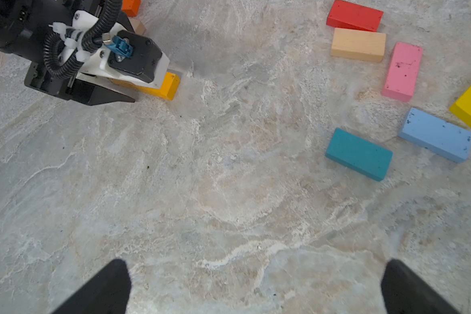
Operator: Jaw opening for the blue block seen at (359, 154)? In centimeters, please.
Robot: ~3.2 centimeters
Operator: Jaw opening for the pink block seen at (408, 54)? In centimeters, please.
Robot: ~3.1 centimeters
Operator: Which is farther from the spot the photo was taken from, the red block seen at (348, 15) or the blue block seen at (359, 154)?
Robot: the red block
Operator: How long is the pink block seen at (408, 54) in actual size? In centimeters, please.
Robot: ~6.4 centimeters
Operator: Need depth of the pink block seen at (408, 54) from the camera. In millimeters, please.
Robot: ~307 millimeters
